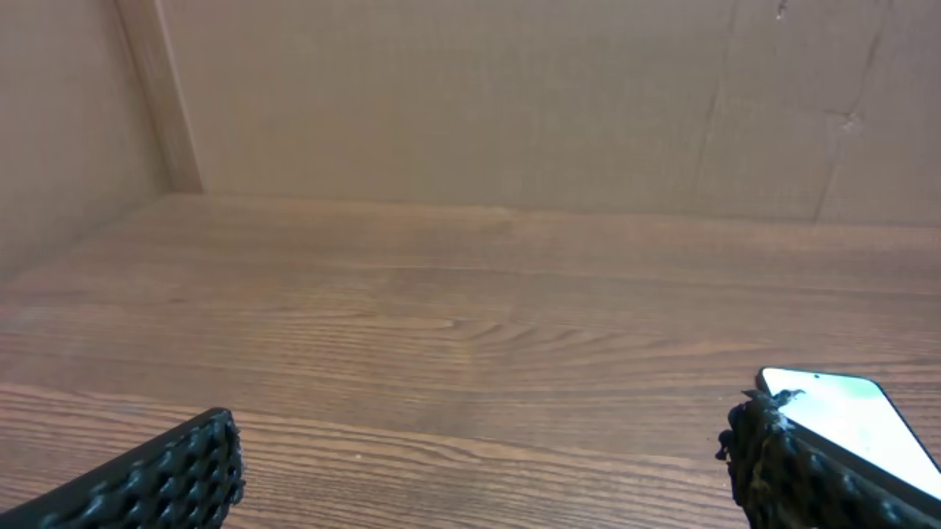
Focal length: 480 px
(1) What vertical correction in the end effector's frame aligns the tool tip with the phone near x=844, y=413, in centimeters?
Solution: 15 centimeters down
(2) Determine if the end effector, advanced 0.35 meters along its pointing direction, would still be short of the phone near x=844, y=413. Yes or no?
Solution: no
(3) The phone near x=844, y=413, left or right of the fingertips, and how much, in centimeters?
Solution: 24 centimeters to the right
